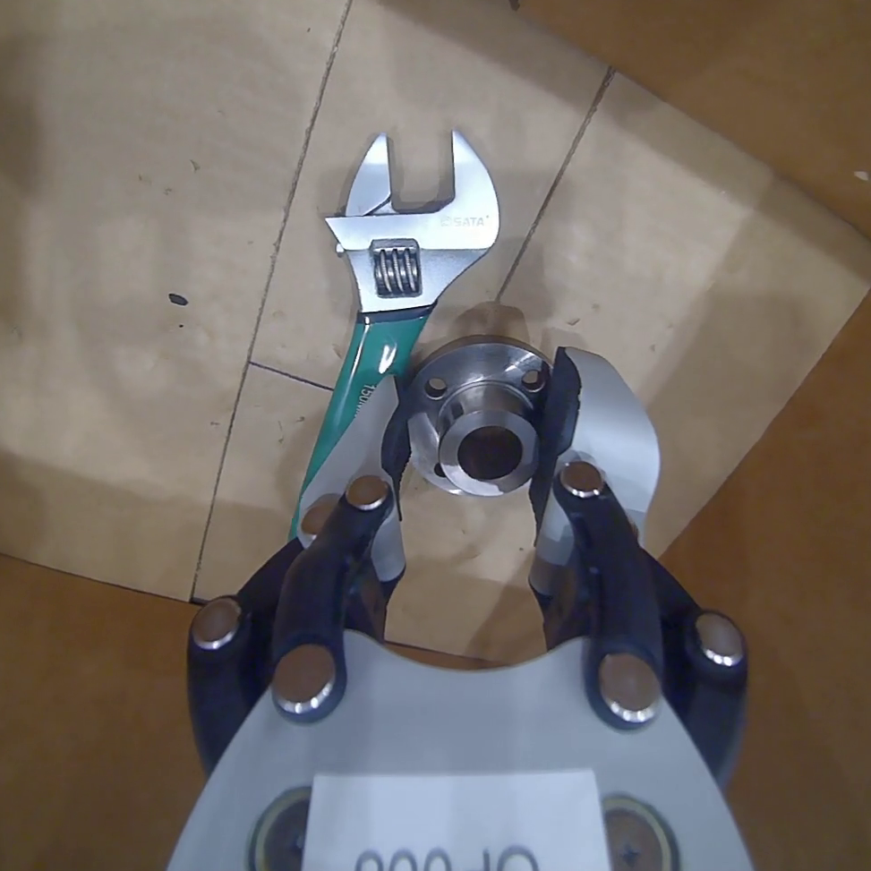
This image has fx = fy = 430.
(1) Quick one: the round metal flange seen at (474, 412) wider than 8 centimetres?
(A) Yes
(B) No
Solution: (B)
(2) Where the green-handled adjustable wrench seen at (403, 257) currently is, that's where the round metal flange seen at (474, 412) should go; what's the move in the camera's left/right, up/down and forward/back directions?
(A) left by 2 centimetres, then down by 4 centimetres, then forward by 0 centimetres
(B) left by 2 centimetres, then up by 4 centimetres, then forward by 0 centimetres
Solution: (B)
